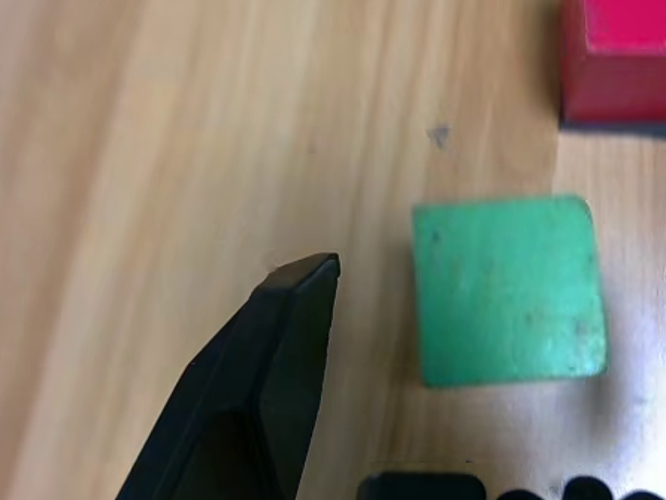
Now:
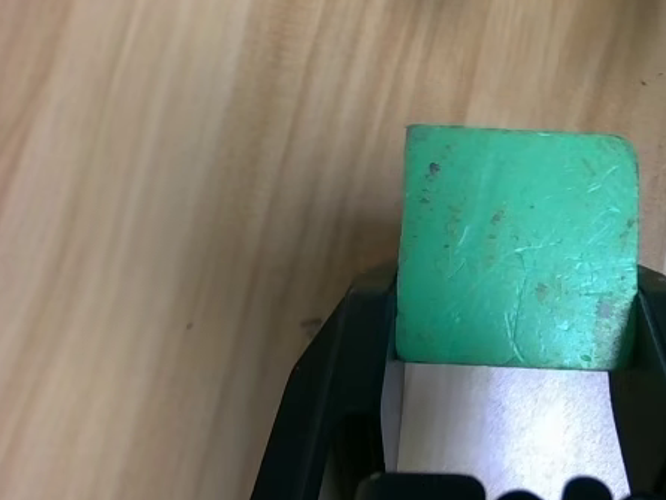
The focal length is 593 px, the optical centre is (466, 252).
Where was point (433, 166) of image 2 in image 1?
moved
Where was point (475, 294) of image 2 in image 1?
moved
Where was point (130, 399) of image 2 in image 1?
[235, 196]
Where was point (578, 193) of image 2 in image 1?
moved
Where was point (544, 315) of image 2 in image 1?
moved
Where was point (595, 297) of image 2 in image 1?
moved
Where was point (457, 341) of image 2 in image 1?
moved
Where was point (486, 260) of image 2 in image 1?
moved
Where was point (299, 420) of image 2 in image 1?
on the gripper
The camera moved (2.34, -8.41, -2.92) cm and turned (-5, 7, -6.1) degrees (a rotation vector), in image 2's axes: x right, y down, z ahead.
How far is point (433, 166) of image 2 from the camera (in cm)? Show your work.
Match in image 1: it moved, so can't triangulate
Estimated depth: about 9.9 cm
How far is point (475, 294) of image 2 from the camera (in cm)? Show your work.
Match in image 1: it moved, so can't triangulate
Estimated depth: about 9.7 cm
